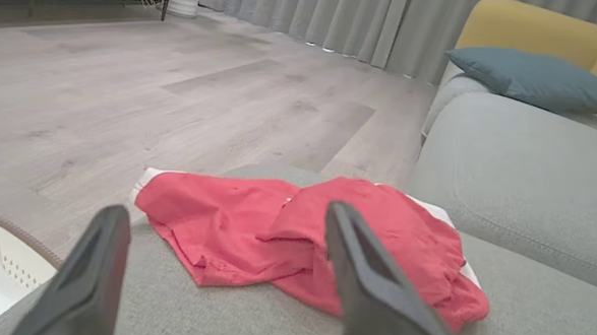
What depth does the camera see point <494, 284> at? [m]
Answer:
0.45 m
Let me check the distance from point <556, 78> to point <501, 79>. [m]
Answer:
0.19 m
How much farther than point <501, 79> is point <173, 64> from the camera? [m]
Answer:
0.47 m
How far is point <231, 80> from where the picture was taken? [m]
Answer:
2.29 m
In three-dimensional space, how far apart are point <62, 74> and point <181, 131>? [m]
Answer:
0.54 m
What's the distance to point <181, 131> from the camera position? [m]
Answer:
1.54 m
